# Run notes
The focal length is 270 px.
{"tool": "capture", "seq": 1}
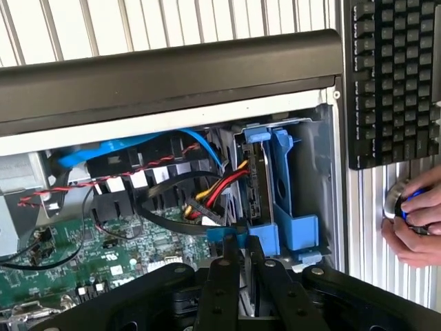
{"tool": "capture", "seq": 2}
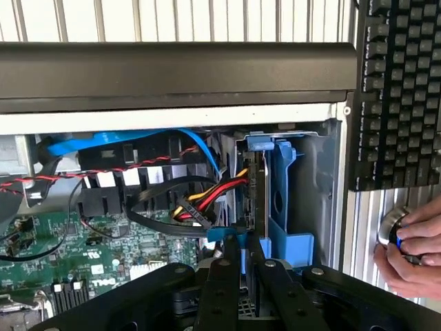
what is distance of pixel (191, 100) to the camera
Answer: 156 mm
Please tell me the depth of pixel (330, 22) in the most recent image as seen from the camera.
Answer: 330 mm
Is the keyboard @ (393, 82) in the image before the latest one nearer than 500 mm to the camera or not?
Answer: Yes
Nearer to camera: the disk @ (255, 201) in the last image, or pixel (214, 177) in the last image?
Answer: The disk @ (255, 201) in the last image
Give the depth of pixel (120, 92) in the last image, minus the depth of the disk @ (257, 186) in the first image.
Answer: -55 mm
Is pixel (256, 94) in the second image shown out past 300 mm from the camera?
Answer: No
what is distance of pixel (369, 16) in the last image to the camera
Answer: 312 mm
